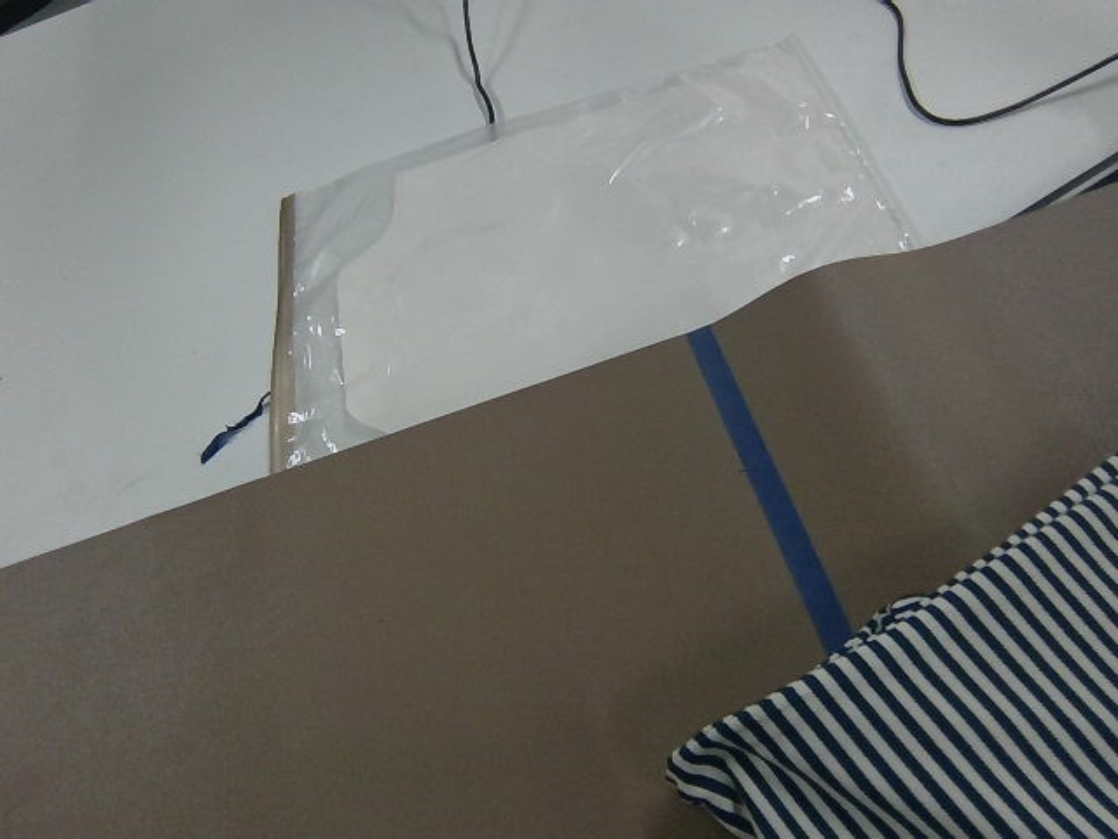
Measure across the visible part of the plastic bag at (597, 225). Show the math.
Actual size ~ 37.9 cm
Edges: (276, 334), (854, 138)
Size in the image = sqrt((854 - 276)**2 + (334 - 138)**2) = 610 px
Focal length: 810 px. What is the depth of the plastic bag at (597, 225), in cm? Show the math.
Depth = focal length * actual size / size in the image = 810 * 37.9 / 610 = 50.3 cm
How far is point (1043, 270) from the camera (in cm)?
29.8
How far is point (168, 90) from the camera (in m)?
0.69
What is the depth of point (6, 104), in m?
0.74
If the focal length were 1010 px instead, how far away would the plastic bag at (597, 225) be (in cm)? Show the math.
Depth = focal length * actual size / size in the image = 1010 * 37.9 / 610 = 62.8 cm
